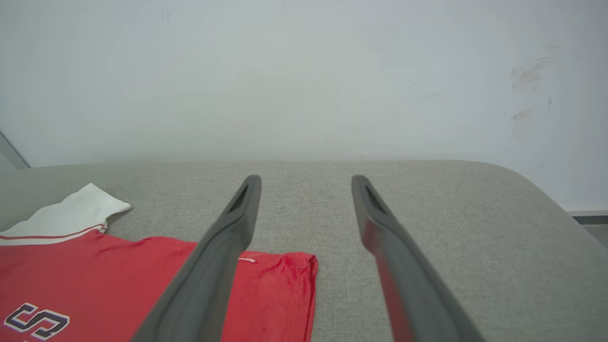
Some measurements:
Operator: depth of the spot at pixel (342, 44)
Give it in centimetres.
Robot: 45.4
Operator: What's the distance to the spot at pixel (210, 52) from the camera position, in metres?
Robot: 0.481
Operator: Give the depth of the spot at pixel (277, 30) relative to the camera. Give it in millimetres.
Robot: 449
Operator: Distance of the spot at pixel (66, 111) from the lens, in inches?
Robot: 23.2
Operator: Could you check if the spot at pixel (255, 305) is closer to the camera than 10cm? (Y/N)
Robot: N
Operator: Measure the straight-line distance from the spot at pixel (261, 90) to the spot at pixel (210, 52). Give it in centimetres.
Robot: 12.4
